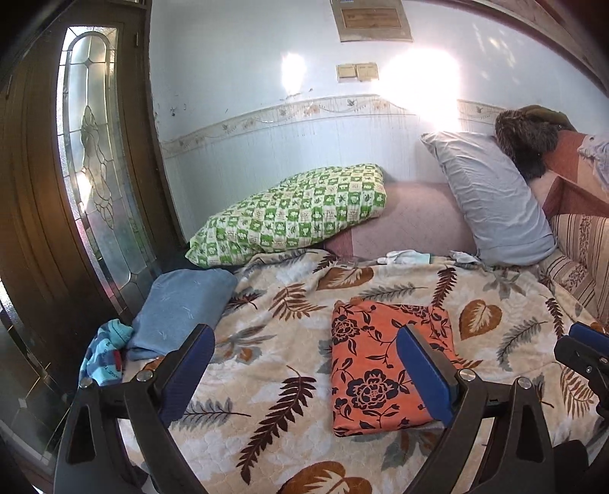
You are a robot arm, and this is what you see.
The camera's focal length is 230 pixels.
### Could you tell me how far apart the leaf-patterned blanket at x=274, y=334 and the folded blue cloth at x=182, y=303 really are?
Looks like 26.0 cm.

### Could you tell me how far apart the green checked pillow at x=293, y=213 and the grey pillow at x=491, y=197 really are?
Looks like 65.5 cm.

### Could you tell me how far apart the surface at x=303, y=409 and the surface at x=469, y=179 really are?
Looks like 78.7 cm.

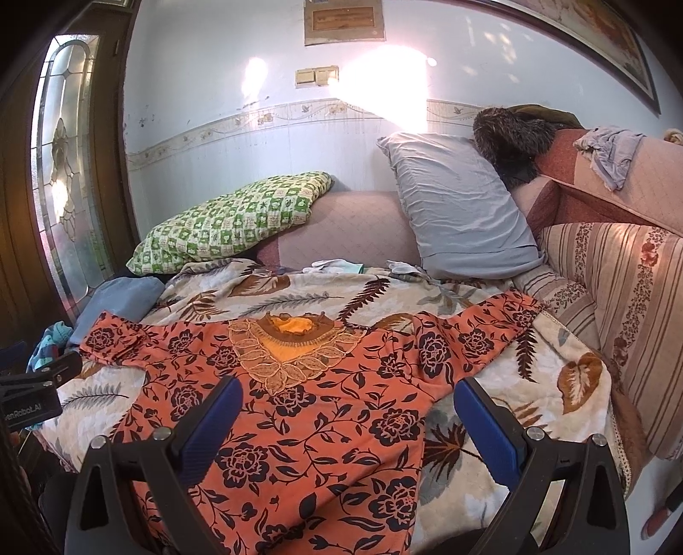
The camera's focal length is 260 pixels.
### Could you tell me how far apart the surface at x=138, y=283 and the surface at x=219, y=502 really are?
Looks like 68.5 cm.

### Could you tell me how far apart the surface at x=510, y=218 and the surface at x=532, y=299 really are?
Looks like 25.7 cm.

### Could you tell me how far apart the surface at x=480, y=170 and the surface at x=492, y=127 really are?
Looks like 17.9 cm.

